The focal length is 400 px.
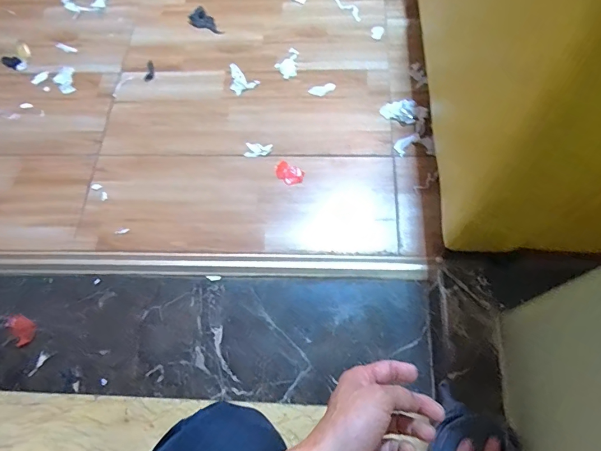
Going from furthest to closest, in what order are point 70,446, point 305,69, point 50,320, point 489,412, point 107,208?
point 305,69 > point 107,208 > point 50,320 > point 70,446 > point 489,412

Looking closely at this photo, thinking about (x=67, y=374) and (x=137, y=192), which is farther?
(x=137, y=192)

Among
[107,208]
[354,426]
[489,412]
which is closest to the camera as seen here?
[354,426]

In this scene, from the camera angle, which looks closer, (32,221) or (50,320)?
(50,320)

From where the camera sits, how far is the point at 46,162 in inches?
30.89

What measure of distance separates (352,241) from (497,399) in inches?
12.39

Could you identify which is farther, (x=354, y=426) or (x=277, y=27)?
(x=277, y=27)

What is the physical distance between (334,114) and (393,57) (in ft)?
0.653

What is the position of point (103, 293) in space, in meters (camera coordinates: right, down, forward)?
(-0.336, 0.115, 0.688)

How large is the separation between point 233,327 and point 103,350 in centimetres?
21.2

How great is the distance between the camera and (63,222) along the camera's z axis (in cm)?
74.4

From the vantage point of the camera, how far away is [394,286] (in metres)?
0.679

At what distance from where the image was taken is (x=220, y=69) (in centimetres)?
86.9

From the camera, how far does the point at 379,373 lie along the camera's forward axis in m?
0.376

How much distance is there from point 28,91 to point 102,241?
40.6 centimetres

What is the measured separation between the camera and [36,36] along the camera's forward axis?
936 millimetres

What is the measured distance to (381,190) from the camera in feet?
2.438

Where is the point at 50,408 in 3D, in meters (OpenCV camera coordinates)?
(-0.387, 0.282, 0.625)

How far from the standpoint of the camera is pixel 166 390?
2.073ft

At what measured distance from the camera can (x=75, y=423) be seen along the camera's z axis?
61.7 centimetres

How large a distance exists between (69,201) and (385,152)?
607 mm

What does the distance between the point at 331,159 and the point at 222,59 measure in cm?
34.8

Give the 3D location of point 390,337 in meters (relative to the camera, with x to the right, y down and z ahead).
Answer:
(0.145, 0.180, 0.649)
